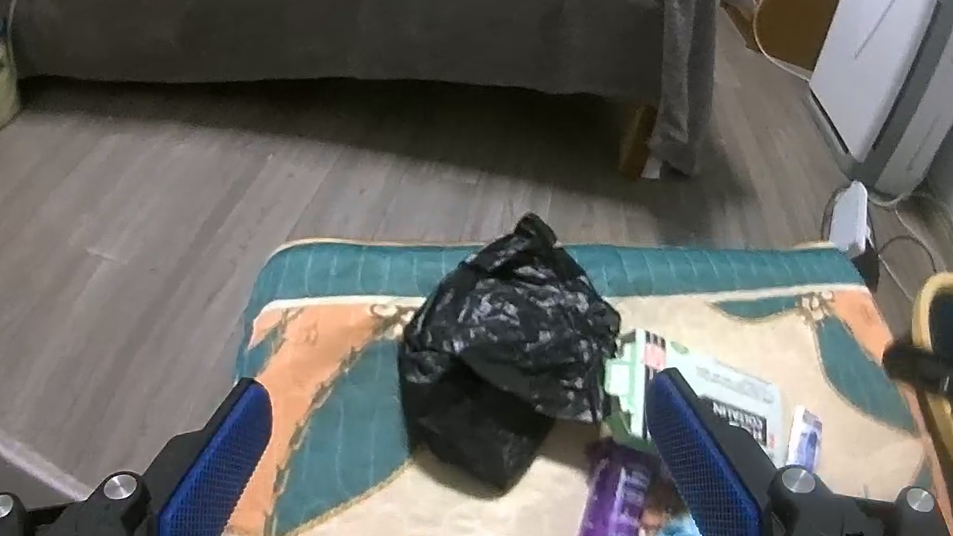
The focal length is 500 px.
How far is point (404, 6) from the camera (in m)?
0.678
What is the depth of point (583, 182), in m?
0.790
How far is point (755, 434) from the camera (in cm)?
24.5
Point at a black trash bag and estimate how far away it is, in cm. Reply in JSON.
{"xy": [507, 351], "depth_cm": 26.5}
